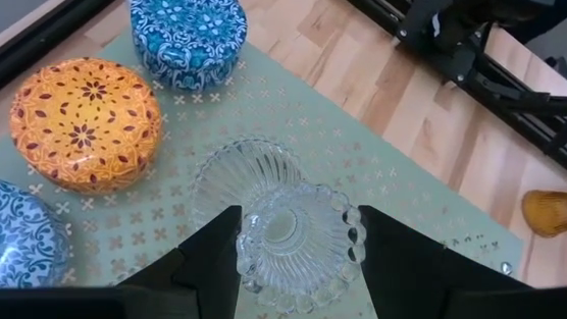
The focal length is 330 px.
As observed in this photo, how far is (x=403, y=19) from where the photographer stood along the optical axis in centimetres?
50.0

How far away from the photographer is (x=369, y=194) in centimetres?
23.2

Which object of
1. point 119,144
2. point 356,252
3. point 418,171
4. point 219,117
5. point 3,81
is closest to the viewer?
point 356,252

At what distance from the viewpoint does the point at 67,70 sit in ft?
0.497

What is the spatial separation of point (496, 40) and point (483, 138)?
20.6 cm

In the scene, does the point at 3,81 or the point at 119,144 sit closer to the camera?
the point at 119,144

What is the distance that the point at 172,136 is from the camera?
0.200 m

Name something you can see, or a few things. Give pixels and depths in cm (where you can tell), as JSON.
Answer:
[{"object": "clear glass holder", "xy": [298, 247]}, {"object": "orange candle", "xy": [86, 122], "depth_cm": 14.6}]

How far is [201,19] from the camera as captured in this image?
0.186 m

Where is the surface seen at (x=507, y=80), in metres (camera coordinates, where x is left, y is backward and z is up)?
(-0.360, -0.543, 0.128)

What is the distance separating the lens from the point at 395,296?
0.079 meters

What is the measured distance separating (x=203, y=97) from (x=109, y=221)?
95 mm

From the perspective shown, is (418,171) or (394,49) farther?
(394,49)

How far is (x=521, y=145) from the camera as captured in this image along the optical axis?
1.753ft

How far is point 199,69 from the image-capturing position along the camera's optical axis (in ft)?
0.587

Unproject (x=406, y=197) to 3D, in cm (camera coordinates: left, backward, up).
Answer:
(-8.8, -24.0, -2.7)

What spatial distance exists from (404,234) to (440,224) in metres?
0.182

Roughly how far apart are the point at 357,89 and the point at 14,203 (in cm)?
40.7
